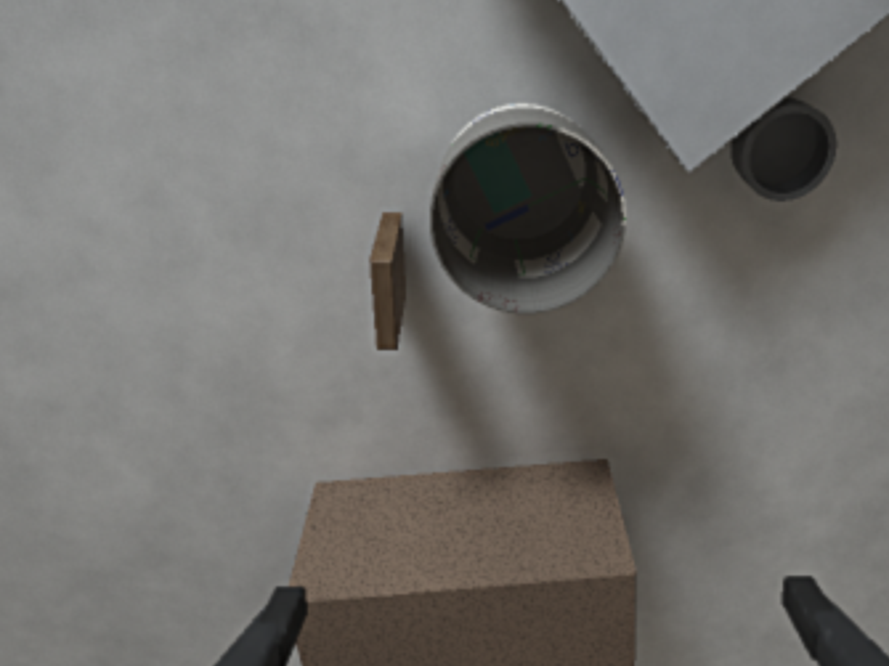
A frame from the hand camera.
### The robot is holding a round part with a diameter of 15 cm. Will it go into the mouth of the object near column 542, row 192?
no

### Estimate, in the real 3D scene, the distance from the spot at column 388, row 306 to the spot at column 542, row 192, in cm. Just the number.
9

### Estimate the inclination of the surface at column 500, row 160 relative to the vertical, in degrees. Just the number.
90

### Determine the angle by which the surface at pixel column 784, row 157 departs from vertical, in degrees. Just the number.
90

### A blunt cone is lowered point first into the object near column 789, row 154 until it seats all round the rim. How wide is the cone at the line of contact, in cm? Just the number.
3

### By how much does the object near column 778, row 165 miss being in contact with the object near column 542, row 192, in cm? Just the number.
6

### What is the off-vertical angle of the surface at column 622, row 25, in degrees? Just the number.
90

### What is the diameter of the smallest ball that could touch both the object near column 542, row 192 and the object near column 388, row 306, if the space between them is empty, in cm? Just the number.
2

